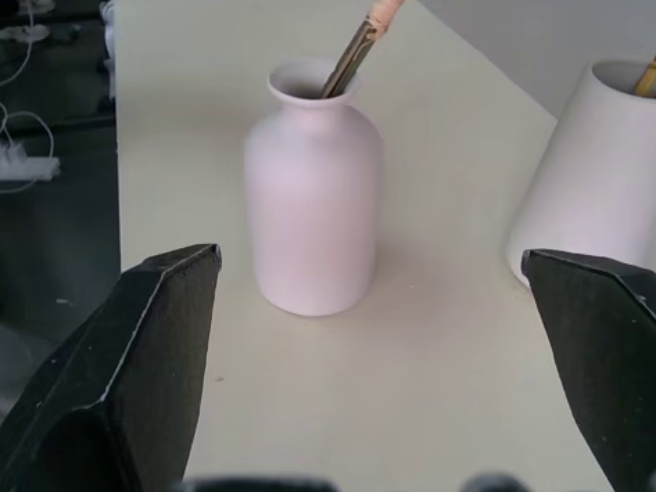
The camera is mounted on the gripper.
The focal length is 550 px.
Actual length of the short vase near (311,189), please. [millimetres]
I'd guess 143 millimetres.
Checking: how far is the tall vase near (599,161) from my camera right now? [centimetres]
Maybe 28.2 centimetres.
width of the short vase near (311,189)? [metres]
0.072 metres wide.
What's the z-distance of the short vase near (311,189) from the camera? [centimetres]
Approximately 26.9 centimetres.
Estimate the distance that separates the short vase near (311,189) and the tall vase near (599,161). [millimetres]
approx 150 millimetres
